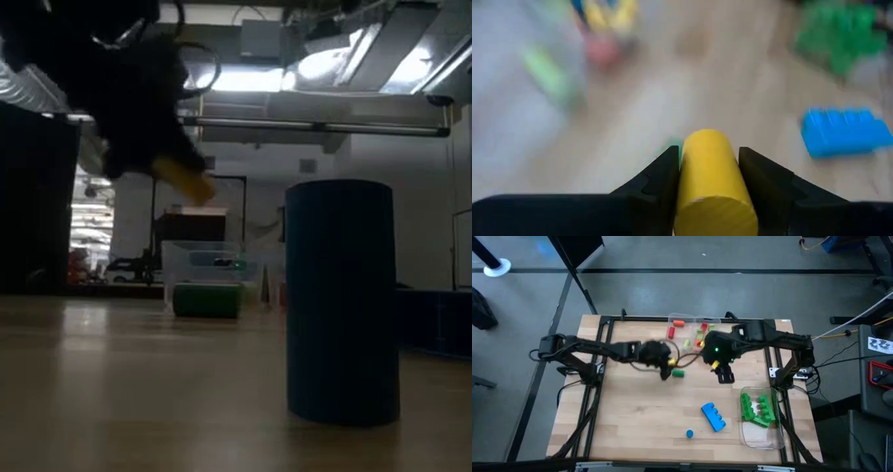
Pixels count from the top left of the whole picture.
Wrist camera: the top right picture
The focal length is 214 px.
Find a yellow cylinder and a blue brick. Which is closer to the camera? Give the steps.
Yellow cylinder: pixel (713, 177), depth ~ 7.9 cm
Blue brick: pixel (843, 133), depth ~ 28.2 cm
Compare the depths: 7.9 < 28.2
Closer: yellow cylinder
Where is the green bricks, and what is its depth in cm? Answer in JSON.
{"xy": [840, 36], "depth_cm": 34.5}
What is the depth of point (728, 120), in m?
0.282
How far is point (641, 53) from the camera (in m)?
0.290
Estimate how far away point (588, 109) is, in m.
0.237
